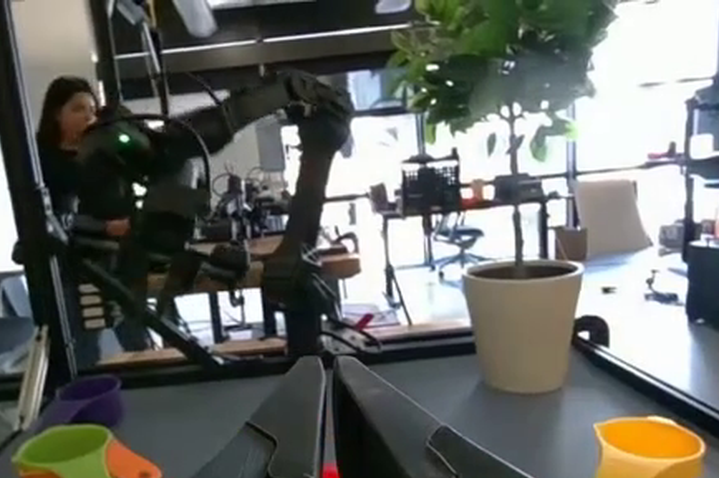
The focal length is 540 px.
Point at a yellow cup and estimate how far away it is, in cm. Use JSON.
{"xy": [651, 452], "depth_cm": 42.1}
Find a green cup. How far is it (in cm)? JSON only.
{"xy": [60, 460], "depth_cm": 48.7}
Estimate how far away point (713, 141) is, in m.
3.577
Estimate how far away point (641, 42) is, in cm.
383.5
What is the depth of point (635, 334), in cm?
324.7
